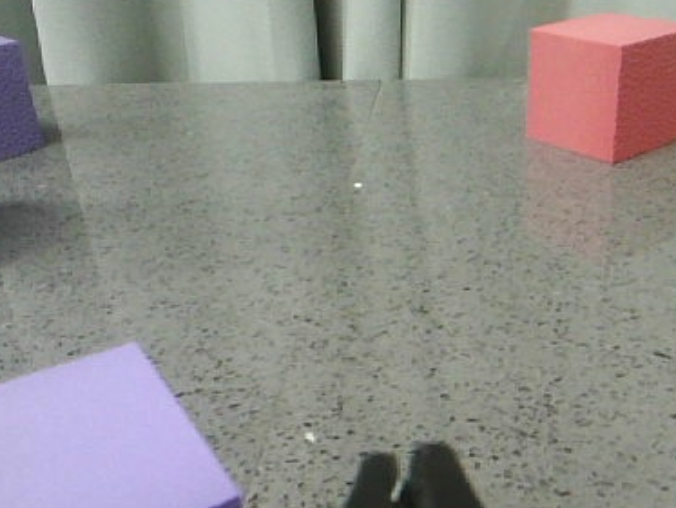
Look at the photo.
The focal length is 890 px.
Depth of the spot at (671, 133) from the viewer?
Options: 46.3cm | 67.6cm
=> 46.3cm
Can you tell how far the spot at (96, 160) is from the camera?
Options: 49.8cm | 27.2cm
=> 49.8cm
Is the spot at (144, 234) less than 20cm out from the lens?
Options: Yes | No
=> No
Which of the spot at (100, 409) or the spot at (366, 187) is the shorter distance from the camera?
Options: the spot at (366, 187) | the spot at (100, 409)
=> the spot at (100, 409)
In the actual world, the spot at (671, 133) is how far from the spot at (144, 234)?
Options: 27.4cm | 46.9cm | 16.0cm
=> 27.4cm
